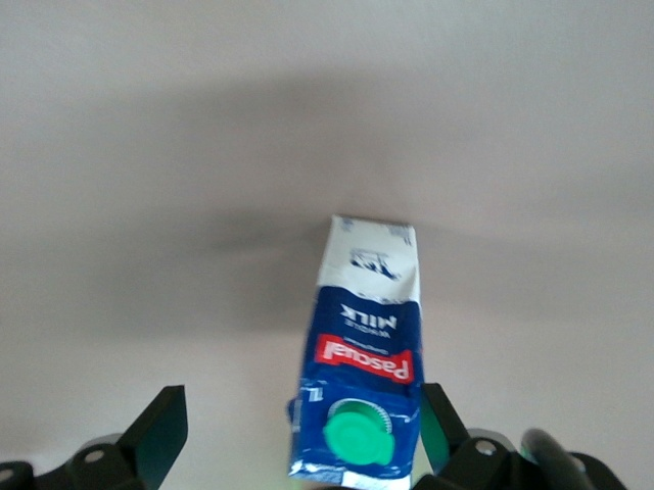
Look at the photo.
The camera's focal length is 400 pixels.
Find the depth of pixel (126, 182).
~0.370 m
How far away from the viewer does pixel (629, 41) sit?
~0.287 m
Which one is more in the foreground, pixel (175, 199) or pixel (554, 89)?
pixel (554, 89)
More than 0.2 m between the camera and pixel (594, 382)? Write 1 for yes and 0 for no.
1
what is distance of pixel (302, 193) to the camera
~0.362 m
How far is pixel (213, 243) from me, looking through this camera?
~0.394 m
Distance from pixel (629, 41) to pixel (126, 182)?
~0.429 m
